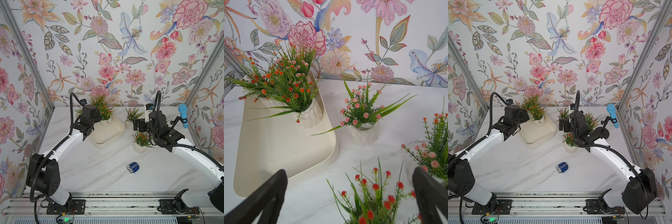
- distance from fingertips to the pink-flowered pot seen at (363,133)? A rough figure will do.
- ~226 mm
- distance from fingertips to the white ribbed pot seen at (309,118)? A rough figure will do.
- ~311 mm
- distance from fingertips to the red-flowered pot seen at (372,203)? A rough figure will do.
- ~125 mm
